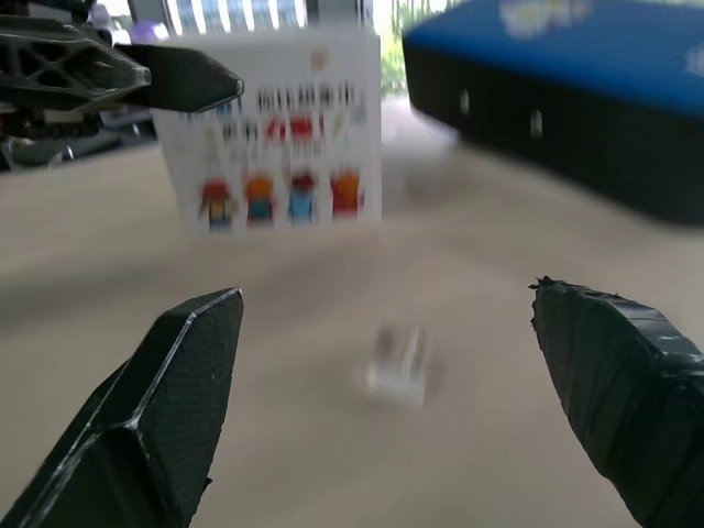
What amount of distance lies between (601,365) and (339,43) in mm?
282

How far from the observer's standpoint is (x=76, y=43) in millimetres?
142

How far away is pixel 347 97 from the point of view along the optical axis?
31.1 centimetres

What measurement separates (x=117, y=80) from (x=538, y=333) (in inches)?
6.15

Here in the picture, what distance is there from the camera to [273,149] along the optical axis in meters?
0.322

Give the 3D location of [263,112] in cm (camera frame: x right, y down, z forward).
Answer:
(-5.8, -10.9, 31.0)

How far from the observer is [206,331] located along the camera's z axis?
81mm

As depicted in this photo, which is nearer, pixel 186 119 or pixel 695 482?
pixel 695 482

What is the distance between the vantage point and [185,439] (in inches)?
2.73

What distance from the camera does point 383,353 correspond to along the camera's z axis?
0.714 ft

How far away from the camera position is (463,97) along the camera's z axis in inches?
16.92

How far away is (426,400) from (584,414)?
0.113 m

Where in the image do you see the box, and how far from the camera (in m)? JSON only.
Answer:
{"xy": [276, 144], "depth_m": 0.321}

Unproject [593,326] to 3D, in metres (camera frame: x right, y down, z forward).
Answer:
(0.046, 0.011, 0.079)

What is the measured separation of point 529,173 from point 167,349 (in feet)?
1.255

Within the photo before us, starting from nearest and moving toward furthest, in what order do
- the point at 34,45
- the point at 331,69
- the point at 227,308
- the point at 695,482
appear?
the point at 695,482, the point at 227,308, the point at 34,45, the point at 331,69

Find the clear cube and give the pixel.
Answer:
(398, 364)

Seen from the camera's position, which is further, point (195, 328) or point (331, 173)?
point (331, 173)

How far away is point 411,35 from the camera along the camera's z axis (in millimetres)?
453
